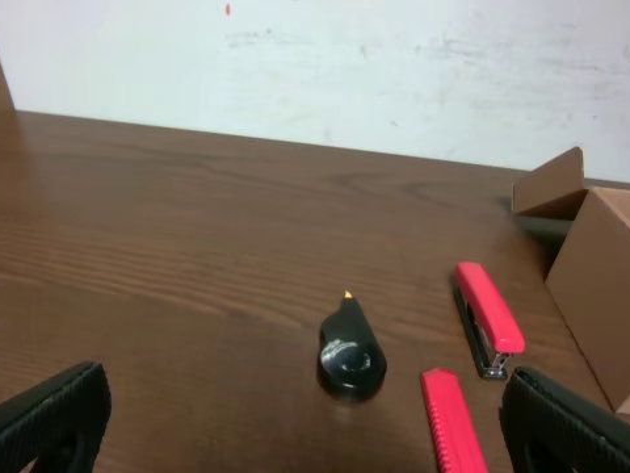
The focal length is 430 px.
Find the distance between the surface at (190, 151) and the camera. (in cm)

About 57.3 centimeters

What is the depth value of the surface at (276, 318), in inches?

About 13.1 inches

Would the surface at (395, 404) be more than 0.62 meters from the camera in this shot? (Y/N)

N

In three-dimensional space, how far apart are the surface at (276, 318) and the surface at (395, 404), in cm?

About 10.9 centimeters

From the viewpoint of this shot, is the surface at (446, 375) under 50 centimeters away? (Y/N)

Y

